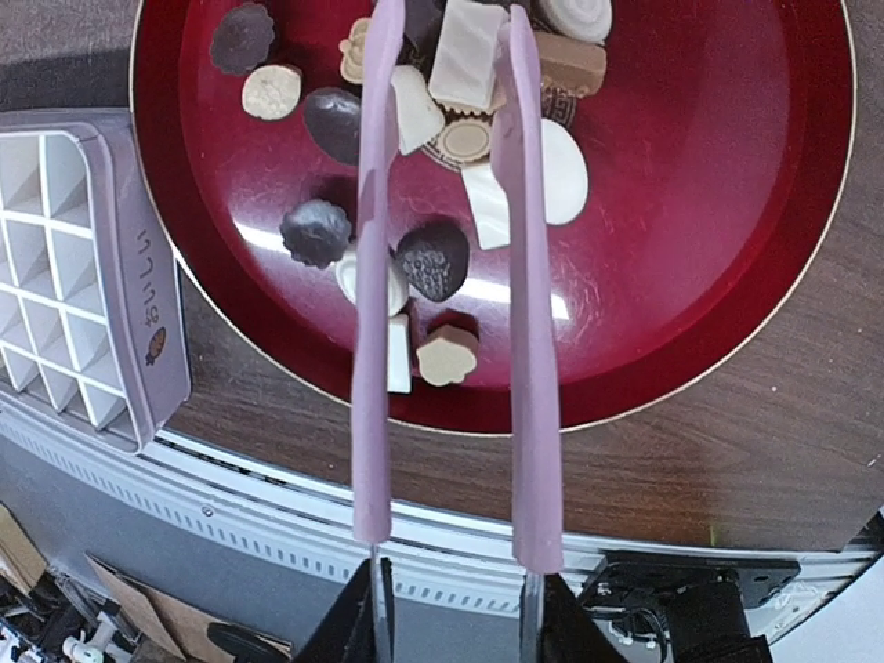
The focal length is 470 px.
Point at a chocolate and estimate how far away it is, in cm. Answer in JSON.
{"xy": [318, 228], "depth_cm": 17.9}
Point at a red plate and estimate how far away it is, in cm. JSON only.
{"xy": [713, 137], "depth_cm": 16.1}
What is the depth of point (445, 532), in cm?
30.0
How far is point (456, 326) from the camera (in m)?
0.217
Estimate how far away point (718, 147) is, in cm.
16.3
